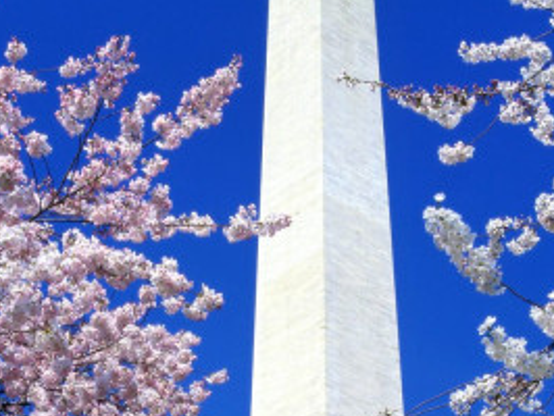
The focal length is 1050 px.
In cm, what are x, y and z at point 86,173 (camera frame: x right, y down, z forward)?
(-99, -18, 547)

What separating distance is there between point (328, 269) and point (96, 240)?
20.5 ft

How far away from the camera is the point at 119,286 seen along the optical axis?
5.59 metres

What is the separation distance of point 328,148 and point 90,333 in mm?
6503

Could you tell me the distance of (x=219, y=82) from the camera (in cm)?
620

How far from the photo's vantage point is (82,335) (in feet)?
19.5

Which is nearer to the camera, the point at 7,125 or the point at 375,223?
the point at 7,125

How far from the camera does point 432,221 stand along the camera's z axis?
4169 mm

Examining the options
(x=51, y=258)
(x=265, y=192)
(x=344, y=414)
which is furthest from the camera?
(x=265, y=192)

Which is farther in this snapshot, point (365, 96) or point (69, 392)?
point (365, 96)

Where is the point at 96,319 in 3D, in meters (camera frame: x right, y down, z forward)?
(-0.98, 0.60, 5.78)

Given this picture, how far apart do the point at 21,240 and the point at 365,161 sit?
27.0 feet

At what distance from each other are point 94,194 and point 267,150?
294 inches

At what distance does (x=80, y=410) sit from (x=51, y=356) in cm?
51

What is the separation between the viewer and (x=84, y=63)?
5.90 meters

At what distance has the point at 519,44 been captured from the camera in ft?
17.5

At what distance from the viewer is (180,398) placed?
7398mm

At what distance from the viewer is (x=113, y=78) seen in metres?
5.74

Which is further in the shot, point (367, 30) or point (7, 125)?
point (367, 30)

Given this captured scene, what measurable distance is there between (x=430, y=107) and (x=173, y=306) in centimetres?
217

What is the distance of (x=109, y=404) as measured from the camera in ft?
20.0

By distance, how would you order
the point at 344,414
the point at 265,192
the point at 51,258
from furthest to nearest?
the point at 265,192 > the point at 344,414 > the point at 51,258

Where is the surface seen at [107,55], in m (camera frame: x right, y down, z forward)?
(-0.93, -0.84, 5.74)
